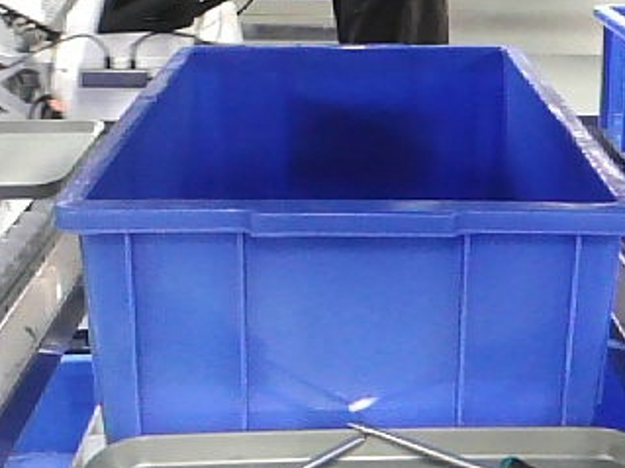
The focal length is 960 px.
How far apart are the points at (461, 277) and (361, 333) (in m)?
0.074
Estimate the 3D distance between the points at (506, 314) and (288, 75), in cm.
48.0
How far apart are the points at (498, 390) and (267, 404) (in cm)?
14.8
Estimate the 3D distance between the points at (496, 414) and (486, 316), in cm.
6.9
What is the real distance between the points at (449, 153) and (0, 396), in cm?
53.3
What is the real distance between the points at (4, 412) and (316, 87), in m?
0.486
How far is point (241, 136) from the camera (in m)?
1.026
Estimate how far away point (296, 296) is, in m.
0.596
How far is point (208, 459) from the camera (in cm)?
60.6
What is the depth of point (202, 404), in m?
0.616
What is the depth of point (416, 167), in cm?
103.5
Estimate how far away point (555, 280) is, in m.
0.589
